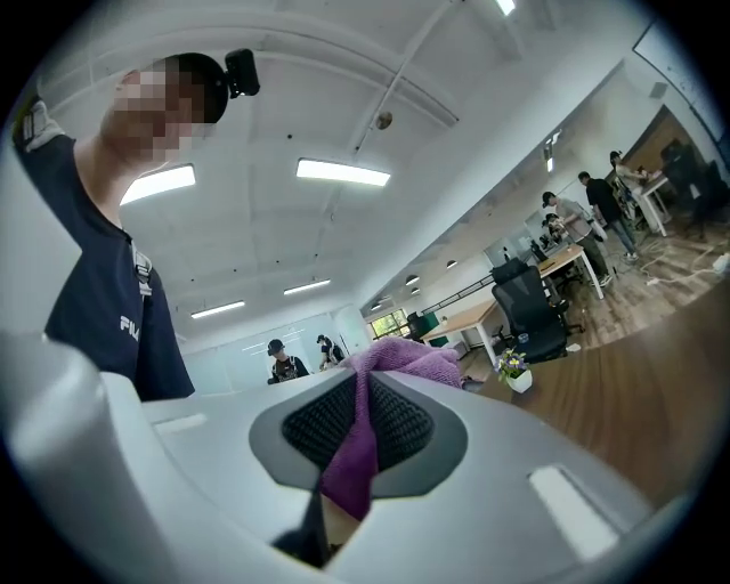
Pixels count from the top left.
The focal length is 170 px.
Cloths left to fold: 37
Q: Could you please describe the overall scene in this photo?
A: A gripper is holding a purple cloth in a bright room with white walls, long ceiling lights, desks and office chairs. A person in a dark top and cap stands close by on the left, and several other people are in the background. A small potted plant with flowers sits on a wooden surface to the right.
Q: How much distance separates the camera from point (226, 362)?
A: 364 cm.
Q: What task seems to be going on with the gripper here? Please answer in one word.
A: Grasping
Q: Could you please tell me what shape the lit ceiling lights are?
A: They are long, thin rectangles.
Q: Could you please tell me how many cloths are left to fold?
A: 37 cloths
